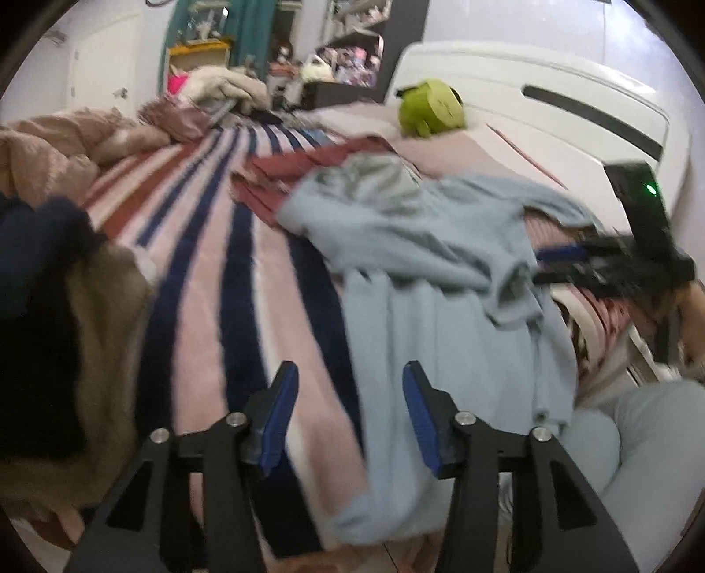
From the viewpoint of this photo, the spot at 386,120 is 86.7 centimeters away.
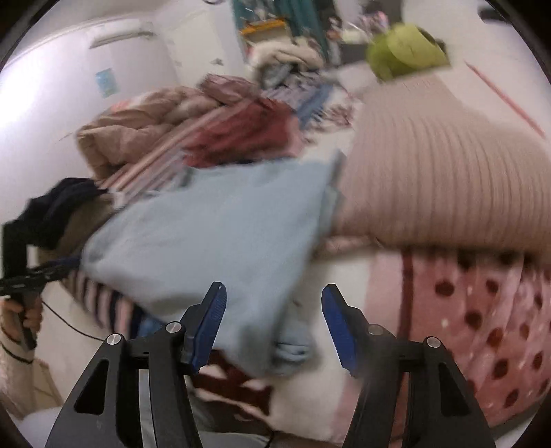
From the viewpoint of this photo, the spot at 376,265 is 17.3 centimeters away.
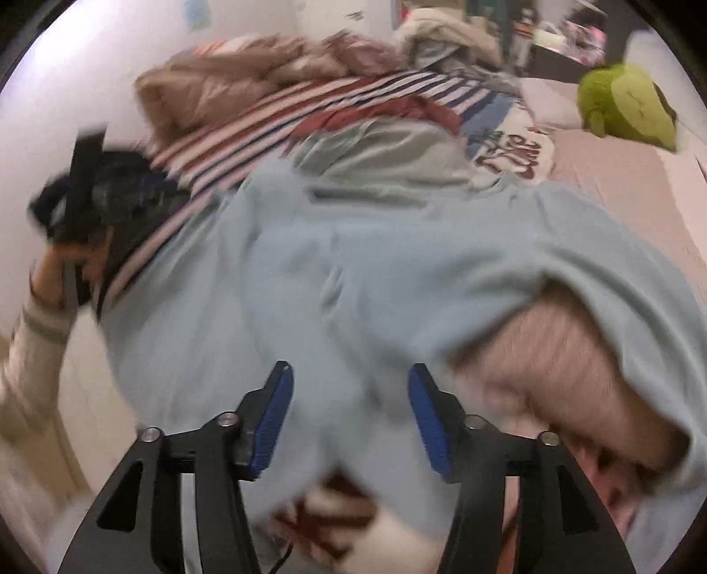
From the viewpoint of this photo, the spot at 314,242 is 26.4 centimeters away.
